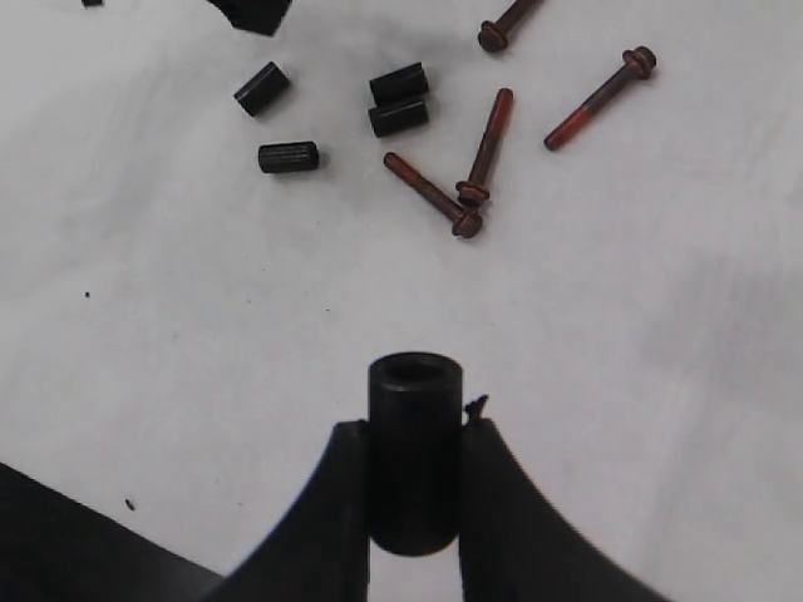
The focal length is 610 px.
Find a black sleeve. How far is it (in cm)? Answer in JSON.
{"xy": [415, 477], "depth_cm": 10.6}
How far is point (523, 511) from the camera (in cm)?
8.3
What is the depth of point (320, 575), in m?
0.07
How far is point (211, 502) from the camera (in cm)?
36.4
